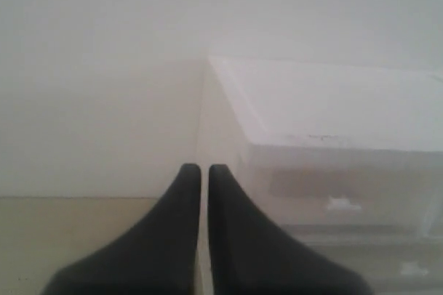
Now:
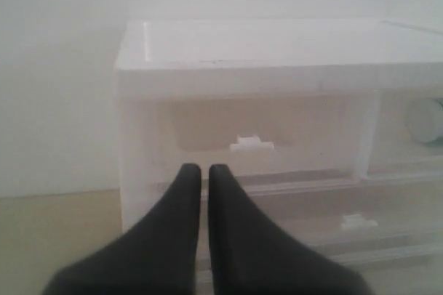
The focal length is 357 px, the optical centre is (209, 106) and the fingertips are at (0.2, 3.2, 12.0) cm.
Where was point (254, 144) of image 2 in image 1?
[345, 206]
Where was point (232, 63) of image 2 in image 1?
[337, 142]
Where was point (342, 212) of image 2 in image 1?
[403, 261]
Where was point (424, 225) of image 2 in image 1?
out of view
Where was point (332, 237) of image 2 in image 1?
[391, 279]
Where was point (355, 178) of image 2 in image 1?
[418, 235]
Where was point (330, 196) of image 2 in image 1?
[396, 248]
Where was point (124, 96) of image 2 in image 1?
[253, 163]
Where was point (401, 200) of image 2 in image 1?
out of view
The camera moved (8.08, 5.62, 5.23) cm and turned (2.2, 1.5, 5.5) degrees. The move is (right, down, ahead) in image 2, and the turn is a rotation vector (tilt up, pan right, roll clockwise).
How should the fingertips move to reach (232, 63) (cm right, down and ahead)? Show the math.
In image 1: (337, 142)
Lens distortion: small
With the camera's turn undone = (337, 142) rotated by (-2.2, -1.5, -5.5) degrees = (331, 144)
Disparity in x = 331 − 232 = 99 px
Pixels from centre = 331 − 209 = 122 px
Depth = (focal length × move right − pixels from centre × move ahead) / disparity = (357 × 8.08 − 122 × 5.23) / 99 = (2884.56 − 638.06) / 99 = 2246.5 / 99 = 22.7 cm
Right of the camera = (x − centre x) × depth / focal length = (232 − 209) × 22.7 / 357 = 1.5 cm
Down from the camera = (y − centre y) × depth / focal length = (63 − 106) × 22.7 / 357 = -2.7 cm
Offset = (right, down, depth) − fingertips = (1.5, -2.7, 22.7) − (0.2, 3.2, 12.0) = (1.3, -5.9, 10.7) cm
Would closing now pinch that exact spot? no
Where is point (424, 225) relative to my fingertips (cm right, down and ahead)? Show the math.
In image 1: out of view, so can't triangulate
Estimated depth ≈ 30.6 cm
Right of the camera ≈ 18.2 cm
Down from the camera ≈ 10.1 cm
Offset = (right, down, depth) − fingertips = (18.2, 10.1, 30.6) − (0.2, 3.2, 12.0) = (18.0, 6.9, 18.6) cm
Would closing now pinch that exact spot? no
